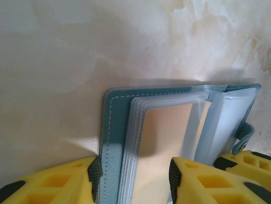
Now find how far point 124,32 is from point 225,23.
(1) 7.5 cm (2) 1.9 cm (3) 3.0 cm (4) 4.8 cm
(1)
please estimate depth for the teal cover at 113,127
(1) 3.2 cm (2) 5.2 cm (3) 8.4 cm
(3)
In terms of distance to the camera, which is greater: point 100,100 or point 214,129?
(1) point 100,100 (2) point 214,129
(2)
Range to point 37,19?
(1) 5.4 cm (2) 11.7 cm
(1)
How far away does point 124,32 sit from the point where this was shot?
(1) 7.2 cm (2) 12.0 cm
(1)
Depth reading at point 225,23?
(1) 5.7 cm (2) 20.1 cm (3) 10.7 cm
(3)
